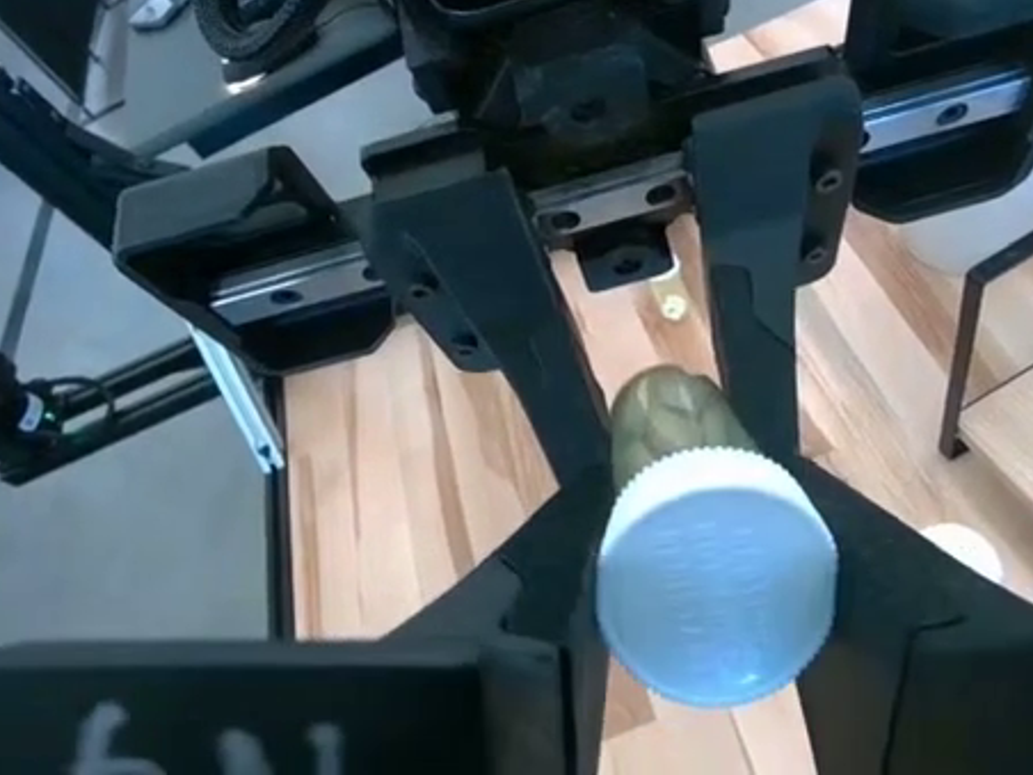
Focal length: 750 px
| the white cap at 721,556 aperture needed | 25 mm |
